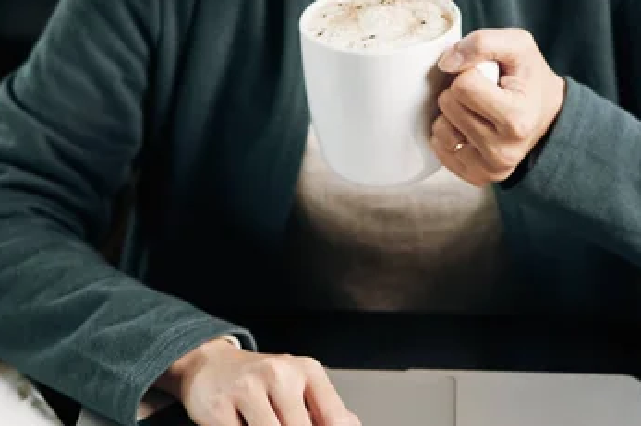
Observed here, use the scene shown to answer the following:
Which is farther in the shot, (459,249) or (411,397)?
(459,249)

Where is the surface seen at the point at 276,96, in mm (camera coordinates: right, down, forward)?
(-42, -109, 1194)

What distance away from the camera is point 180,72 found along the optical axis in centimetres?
122

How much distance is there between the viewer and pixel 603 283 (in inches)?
49.3

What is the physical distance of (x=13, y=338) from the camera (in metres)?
1.00

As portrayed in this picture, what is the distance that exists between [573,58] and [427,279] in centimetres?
27

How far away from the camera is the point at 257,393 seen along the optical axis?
34.2 inches

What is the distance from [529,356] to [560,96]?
214 millimetres

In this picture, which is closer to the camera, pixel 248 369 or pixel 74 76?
pixel 248 369

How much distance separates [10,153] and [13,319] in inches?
7.5

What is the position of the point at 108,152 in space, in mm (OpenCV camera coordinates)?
(-196, -56, 1175)

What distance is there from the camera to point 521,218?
119 cm

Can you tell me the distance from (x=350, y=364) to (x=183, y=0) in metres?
0.39

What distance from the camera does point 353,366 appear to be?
101 centimetres

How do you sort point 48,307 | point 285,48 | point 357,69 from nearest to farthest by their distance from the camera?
point 357,69, point 48,307, point 285,48

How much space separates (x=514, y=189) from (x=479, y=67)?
15cm

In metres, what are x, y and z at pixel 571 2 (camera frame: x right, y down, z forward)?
(0.23, -0.19, 1.16)

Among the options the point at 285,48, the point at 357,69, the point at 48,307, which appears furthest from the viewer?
the point at 285,48

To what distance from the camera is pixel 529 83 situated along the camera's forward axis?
903 mm

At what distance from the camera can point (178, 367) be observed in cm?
93

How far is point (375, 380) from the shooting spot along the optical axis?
986 millimetres

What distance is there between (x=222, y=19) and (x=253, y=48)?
40 mm
